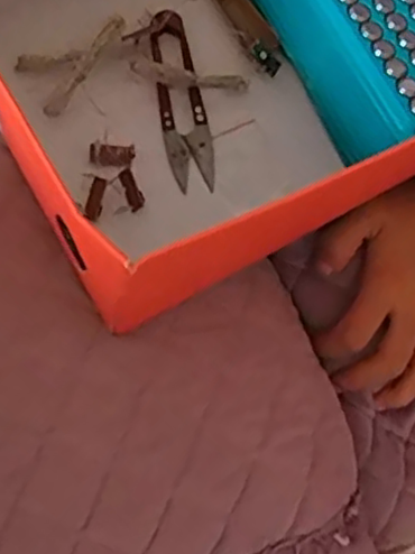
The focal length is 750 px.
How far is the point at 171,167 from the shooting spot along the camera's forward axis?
0.379 meters

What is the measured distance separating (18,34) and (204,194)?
0.137m

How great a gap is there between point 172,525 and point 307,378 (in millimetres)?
104

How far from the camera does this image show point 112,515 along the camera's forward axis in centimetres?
32.7

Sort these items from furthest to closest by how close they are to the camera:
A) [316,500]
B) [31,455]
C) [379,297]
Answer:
[379,297] → [316,500] → [31,455]

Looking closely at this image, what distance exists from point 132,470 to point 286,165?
17.3 cm

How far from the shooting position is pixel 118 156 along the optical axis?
367 millimetres

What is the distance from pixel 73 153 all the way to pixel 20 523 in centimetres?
17.0

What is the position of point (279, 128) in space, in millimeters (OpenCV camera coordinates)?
(39, -81, 401)

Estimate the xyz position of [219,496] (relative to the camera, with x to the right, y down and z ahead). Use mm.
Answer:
(5, 95, 341)

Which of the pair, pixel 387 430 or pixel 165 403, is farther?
pixel 387 430

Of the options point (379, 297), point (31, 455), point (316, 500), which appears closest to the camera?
point (31, 455)

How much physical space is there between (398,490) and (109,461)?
19.5 cm

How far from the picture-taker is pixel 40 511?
320 mm

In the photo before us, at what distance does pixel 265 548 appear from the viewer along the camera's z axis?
0.353 meters

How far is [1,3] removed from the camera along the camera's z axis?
0.391m

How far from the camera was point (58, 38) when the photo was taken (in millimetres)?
410

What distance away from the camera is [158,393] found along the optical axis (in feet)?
1.135

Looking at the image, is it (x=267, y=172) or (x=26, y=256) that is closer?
(x=26, y=256)

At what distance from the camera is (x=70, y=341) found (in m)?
0.341

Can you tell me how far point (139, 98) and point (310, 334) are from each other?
162mm

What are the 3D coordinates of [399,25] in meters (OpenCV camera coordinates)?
(0.097, -0.127, 0.367)
